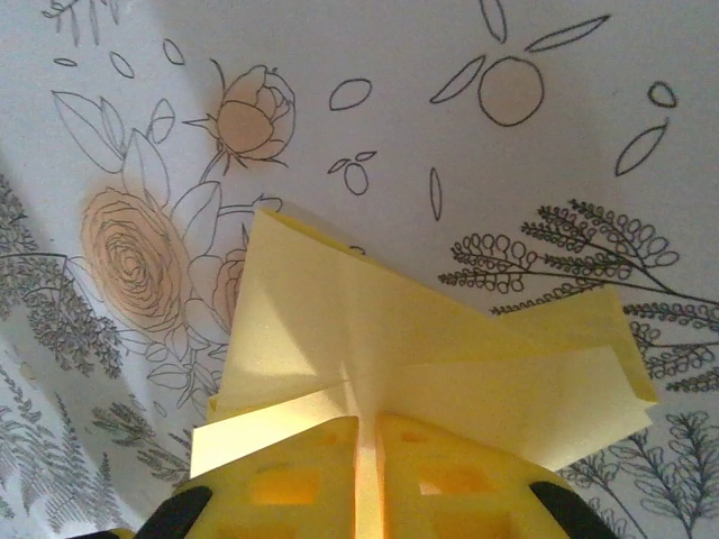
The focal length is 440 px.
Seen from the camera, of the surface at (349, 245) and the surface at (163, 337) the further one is the surface at (163, 337).
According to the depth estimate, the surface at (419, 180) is 7.2 cm from the camera.
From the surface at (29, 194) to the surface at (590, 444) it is 15.1 cm.
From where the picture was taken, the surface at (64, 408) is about 16.0 cm away.
